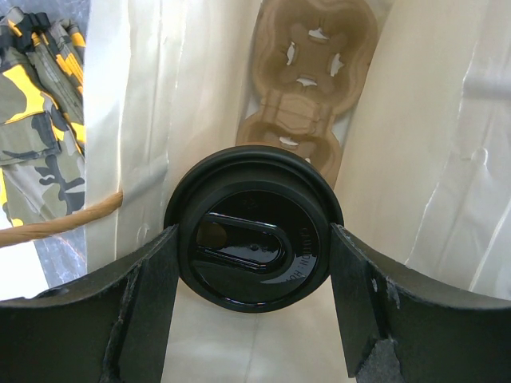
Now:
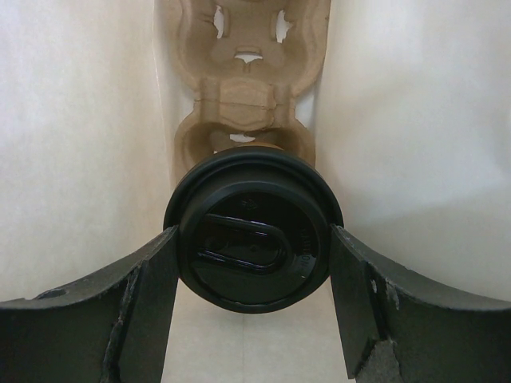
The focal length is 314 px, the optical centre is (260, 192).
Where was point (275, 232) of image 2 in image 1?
moved
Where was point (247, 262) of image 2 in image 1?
moved
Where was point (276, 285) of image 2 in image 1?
moved
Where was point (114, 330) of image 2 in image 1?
on the gripper
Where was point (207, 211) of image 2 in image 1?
moved
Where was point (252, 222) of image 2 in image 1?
moved
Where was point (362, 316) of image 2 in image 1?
on the gripper
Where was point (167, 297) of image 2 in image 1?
on the gripper
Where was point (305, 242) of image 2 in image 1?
moved
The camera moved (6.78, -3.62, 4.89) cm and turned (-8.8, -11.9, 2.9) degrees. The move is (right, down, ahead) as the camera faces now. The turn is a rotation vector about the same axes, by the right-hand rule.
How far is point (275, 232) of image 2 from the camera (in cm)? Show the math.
Same point in image 1: it moved, so can't triangulate
Depth by eye: about 14.0 cm
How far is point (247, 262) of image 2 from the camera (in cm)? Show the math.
Same point in image 1: it moved, so can't triangulate
Depth by eye: about 14.7 cm
